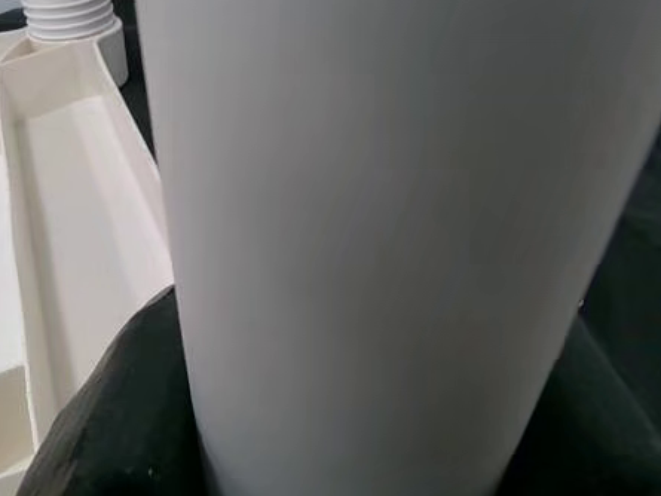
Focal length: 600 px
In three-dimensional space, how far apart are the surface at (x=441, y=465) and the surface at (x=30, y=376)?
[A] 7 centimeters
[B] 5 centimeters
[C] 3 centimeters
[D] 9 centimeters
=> [D]
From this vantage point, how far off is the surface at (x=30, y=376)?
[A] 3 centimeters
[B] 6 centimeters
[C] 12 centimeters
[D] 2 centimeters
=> [C]
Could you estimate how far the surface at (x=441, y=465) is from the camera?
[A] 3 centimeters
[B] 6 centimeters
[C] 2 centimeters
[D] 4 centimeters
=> [B]
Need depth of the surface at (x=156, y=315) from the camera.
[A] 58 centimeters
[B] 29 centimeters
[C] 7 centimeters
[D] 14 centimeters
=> [C]
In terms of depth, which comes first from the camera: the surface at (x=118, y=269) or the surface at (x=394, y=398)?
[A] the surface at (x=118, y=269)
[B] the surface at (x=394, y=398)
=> [B]
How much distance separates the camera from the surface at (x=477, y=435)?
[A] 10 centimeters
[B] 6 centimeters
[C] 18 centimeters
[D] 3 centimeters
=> [B]
